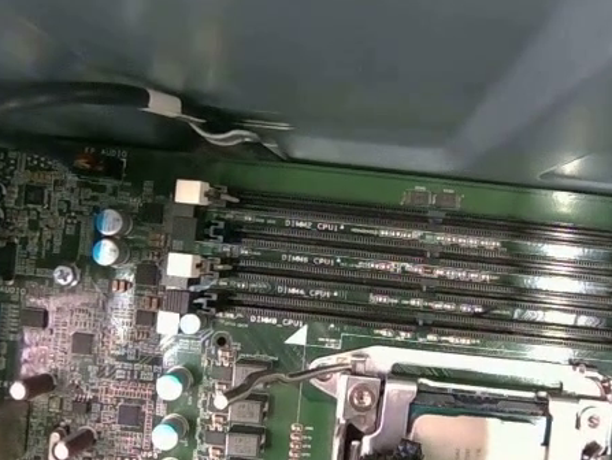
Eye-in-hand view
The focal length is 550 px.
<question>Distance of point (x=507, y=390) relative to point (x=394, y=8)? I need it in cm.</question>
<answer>Around 12.7 centimeters.</answer>
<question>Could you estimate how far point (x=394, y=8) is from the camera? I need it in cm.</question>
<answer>6.9 centimeters or so.</answer>
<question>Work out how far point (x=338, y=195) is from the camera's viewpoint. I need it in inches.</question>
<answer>6.6 inches from the camera.</answer>
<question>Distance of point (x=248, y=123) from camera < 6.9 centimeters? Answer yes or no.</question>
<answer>No</answer>
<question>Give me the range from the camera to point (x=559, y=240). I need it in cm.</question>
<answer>Around 16.0 centimeters.</answer>
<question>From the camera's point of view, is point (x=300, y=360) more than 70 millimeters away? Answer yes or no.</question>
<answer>Yes</answer>
